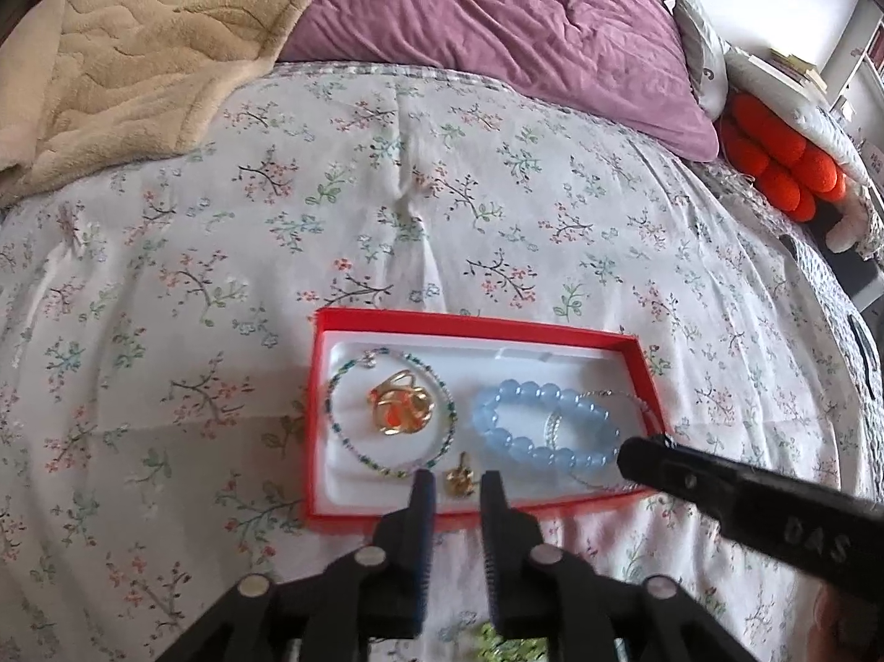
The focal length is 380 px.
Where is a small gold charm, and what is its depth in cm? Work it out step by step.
Location: (401, 407)
Endpoints: (375, 424), (425, 389)
Apparent size = √((425 − 375)² + (424 − 389)²) = 61 px
Real size ≈ 2.7 cm
Distance from the camera = focal length × real size ÷ apparent size = 380 × 2.7 ÷ 61 = 16.8 cm
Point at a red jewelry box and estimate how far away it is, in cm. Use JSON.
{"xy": [363, 321], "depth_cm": 17.1}
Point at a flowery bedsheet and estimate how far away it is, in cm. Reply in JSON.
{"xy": [143, 357], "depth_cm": 17.7}
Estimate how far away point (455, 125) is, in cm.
29.8
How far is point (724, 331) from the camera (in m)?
0.328
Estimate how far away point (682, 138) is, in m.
0.511
